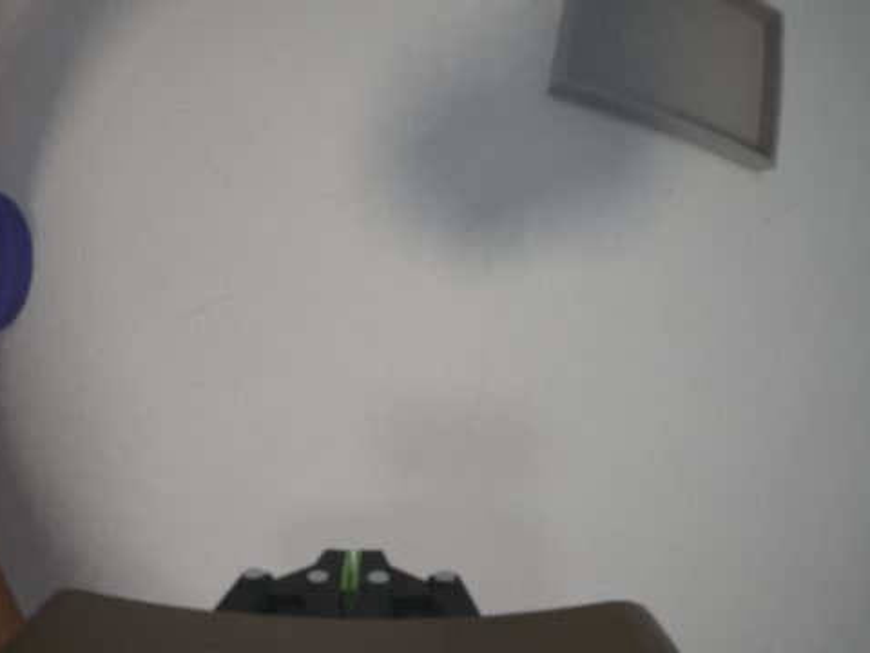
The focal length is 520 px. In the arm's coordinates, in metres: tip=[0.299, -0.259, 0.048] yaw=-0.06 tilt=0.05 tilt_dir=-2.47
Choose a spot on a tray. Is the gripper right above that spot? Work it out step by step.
Tray: at (680, 69)
Going straight down, the gripper lands at: (380, 416)
Gap right in the picture ≈ 0.163 m
Gap up in the picture ≈ 0.185 m
Picture right, in the arm's axes = (cos(yaw), sin(yaw)) = (cos(-0.06), sin(-0.06)) = (0.998, -0.060)
Picture up, in the arm's axes = (-sin(yaw), cos(yaw)) = (0.060, 0.998)
Move = gap right × picture right + gap up × picture up = 0.163 × (0.998, -0.060) + 0.185 × (0.060, 0.998) = (0.174, 0.175) m
New position = tip + move = (0.299, -0.259) + (0.174, 0.175) = (0.473, -0.084) m
Length of the move = √(0.174² + 0.175²) = 0.247 m
Lined up (within 0.02 m)? 0.247 ≥ 0.02, so no
